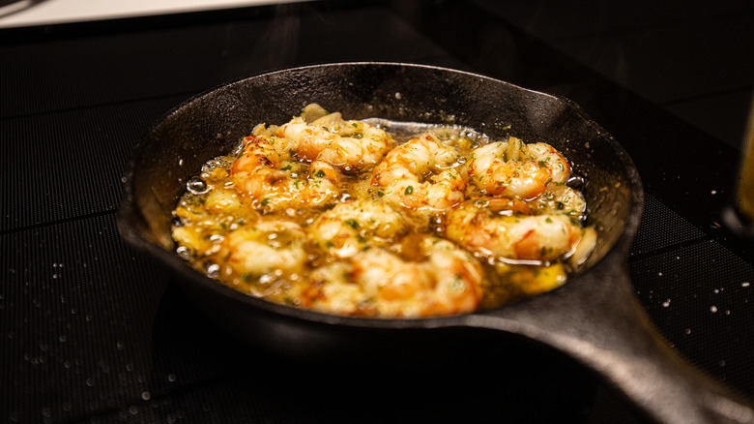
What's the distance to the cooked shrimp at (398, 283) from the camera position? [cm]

Approximately 28.6cm

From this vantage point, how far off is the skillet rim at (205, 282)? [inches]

Approximately 10.2in

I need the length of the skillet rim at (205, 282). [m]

Approximately 0.185m

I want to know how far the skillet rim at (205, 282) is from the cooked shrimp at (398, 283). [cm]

Approximately 6.9cm

